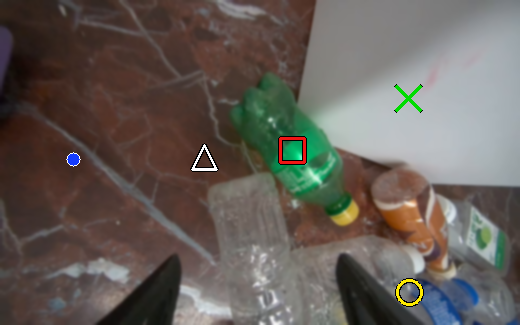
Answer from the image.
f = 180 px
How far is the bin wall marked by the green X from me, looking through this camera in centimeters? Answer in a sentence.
Looking through the camera, the bin wall marked by the green X is about 11.6 cm away.

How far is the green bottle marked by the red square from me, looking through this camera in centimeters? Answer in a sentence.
From the look of it, the green bottle marked by the red square is 15.7 cm from the camera.

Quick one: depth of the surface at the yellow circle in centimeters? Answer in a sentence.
The depth of the surface at the yellow circle is 17.8 cm.

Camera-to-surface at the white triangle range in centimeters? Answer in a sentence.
From the look of it, the surface at the white triangle is 18.7 cm from the camera.

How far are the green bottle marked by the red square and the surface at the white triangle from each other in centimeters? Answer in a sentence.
Going straight from the green bottle marked by the red square to the surface at the white triangle covers 9.1 cm.

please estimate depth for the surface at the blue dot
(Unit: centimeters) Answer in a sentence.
The distance between the camera and the surface at the blue dot comes out to 15.3 cm.

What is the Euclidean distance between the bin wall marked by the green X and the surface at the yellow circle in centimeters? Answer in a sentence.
The bin wall marked by the green X and the surface at the yellow circle are 17.7 cm apart.

